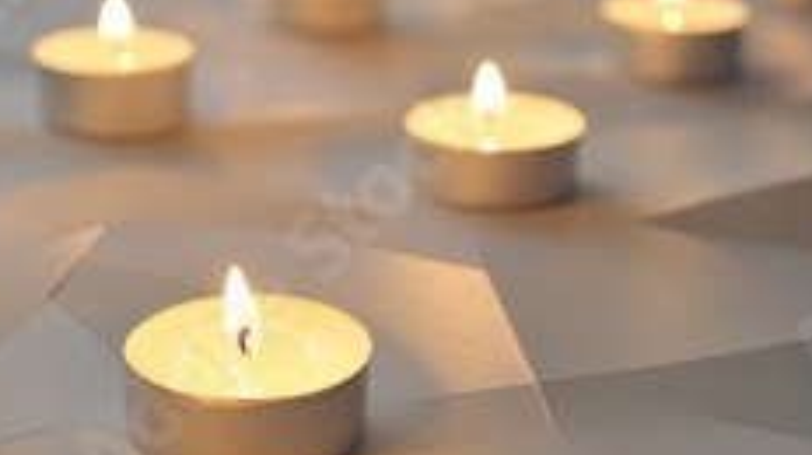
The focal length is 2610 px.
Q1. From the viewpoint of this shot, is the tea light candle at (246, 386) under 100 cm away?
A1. Yes.

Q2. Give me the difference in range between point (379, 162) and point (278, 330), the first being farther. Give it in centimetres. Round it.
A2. 9

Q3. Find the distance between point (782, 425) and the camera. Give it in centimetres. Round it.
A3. 41

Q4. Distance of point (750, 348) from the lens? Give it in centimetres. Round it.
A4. 43

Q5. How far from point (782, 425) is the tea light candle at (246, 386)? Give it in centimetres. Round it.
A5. 8

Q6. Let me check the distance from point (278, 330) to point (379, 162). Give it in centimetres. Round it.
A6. 10

